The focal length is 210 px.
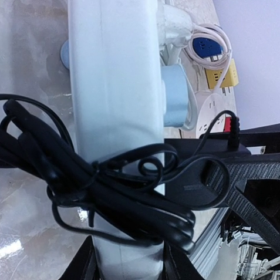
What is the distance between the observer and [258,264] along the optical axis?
109.4cm

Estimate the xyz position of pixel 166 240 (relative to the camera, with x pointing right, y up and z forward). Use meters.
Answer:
(0.009, -0.034, 0.065)

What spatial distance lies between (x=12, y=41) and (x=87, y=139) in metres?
0.126

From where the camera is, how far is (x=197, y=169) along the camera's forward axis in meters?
0.096

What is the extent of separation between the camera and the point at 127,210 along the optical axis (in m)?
0.064

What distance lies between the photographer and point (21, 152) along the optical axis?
59mm

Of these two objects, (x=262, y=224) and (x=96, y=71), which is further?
(x=262, y=224)

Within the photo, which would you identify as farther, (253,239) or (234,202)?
(253,239)

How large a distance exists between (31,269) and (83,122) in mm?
149

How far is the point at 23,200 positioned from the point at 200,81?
0.373 metres

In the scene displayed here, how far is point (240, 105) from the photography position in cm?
68.9

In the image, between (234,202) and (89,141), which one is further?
(234,202)

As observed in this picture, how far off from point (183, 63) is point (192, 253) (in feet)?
1.187

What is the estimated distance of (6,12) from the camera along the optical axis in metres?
0.118

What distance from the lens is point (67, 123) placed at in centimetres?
16.7

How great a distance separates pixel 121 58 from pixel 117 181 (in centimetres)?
4.0

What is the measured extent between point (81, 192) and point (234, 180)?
0.229 ft

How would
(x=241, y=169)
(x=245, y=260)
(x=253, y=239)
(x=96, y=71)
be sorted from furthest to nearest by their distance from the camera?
(x=245, y=260) → (x=253, y=239) → (x=241, y=169) → (x=96, y=71)

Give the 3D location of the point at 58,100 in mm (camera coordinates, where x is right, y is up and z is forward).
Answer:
(-67, 33, 161)

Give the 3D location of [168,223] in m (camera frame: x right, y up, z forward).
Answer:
(0.010, -0.027, 0.064)

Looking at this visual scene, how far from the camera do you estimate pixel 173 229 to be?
6.4 cm

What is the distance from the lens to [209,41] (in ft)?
1.156

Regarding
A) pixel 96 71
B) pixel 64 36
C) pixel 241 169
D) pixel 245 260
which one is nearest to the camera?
pixel 96 71
